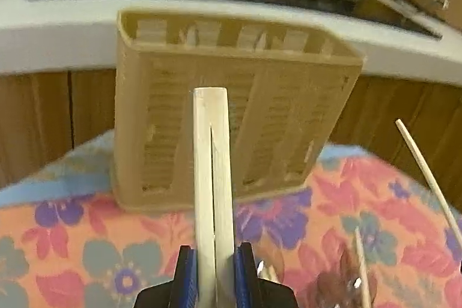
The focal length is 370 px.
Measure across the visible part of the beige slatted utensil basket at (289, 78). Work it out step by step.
Actual span ≈ 15.2 cm
Edge pixels: (234, 195), (241, 17)
Span in the image = √((241 − 234)² + (195 − 17)²) = 178 px
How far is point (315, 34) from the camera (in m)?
0.32
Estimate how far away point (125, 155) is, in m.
0.27
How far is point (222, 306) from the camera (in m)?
0.12
